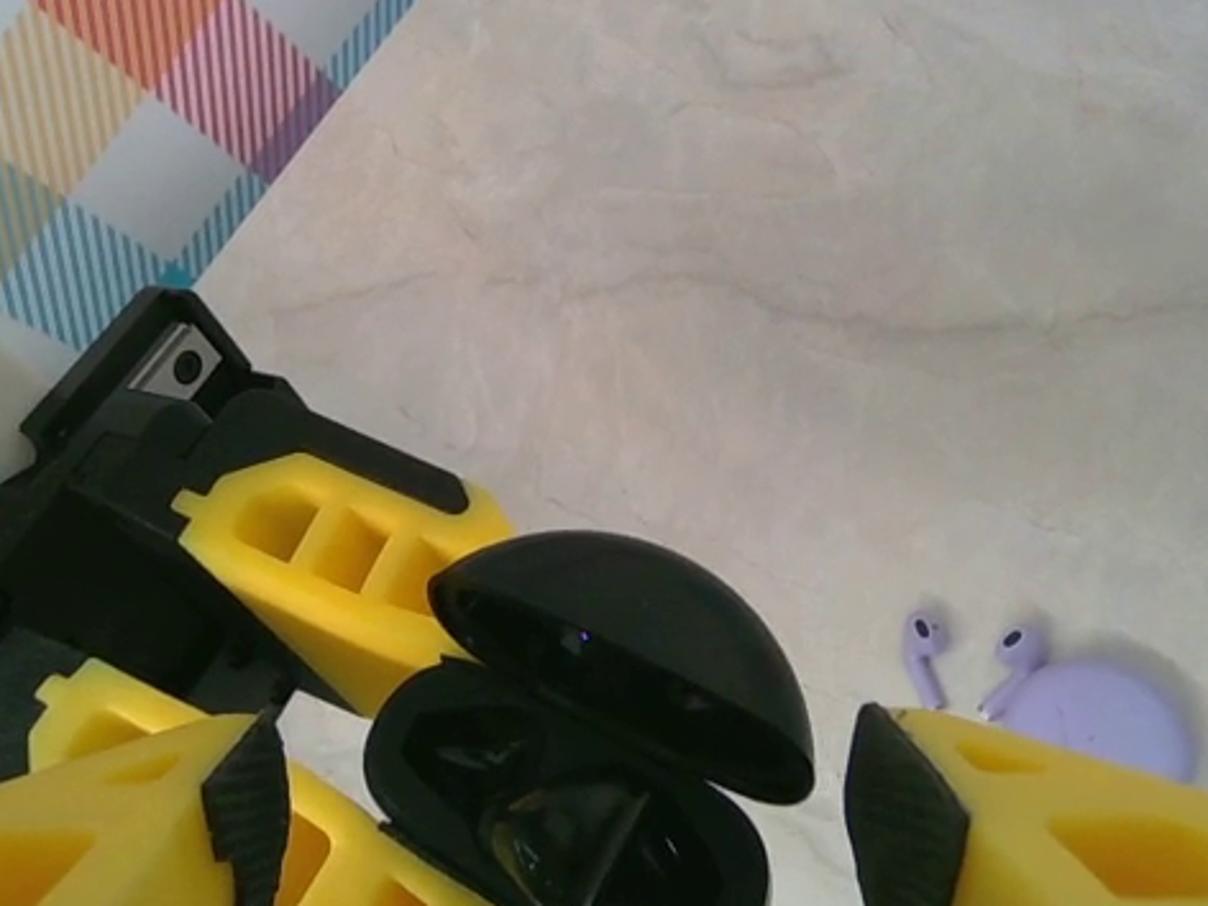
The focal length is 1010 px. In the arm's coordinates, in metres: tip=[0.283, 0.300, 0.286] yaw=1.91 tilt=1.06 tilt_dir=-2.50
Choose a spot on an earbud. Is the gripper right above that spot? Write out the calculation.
Earbud: at (922, 638)
Going straight down, the gripper lands at: (668, 796)
Error right in the image: about -0.006 m (measured parallel to the ground, though from here the point appears right of the landing spot)
Error up in the image: about 0.076 m
Image right, in the arm's axes = (cos(yaw), sin(yaw)) = (cos(1.91), sin(1.91)) = (-0.333, 0.943)
Image up, in the arm's axes = (-sin(yaw), cos(yaw)) = (-0.943, -0.333)
Move = error right * image right + error up * image up = -0.006 * (-0.333, 0.943) + 0.076 * (-0.943, -0.333) = (-0.070, -0.031) m
Goal = tip + move = (0.283, 0.300) + (-0.070, -0.031) = (0.213, 0.269) m
Length of the move = sqrt((-0.070)^2 + (-0.031)^2) = 0.077 m
Lined up (within 0.02 m)? 0.077 >= 0.02, so no
